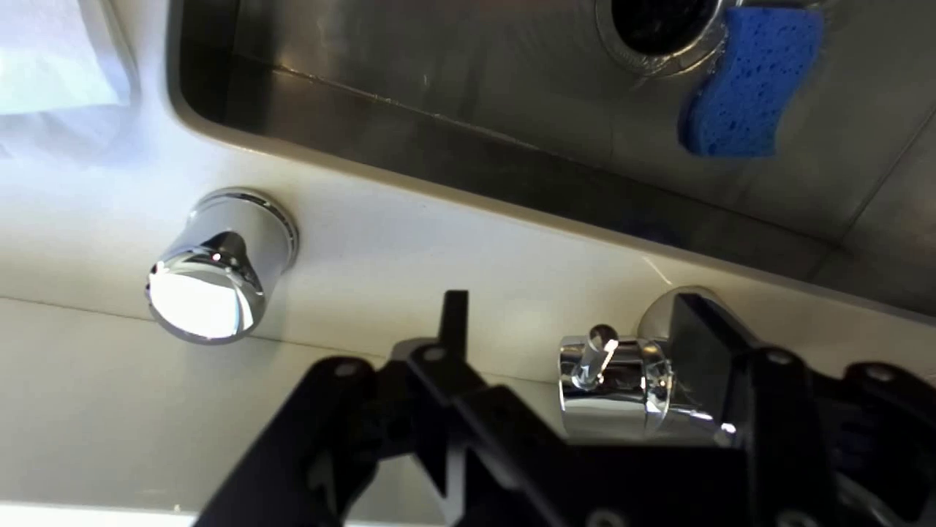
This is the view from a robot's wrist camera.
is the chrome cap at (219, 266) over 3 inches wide no
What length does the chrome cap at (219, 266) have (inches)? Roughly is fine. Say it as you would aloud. three inches
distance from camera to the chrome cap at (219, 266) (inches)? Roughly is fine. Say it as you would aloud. eight inches
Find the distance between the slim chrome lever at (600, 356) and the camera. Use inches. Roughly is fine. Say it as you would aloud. nine inches
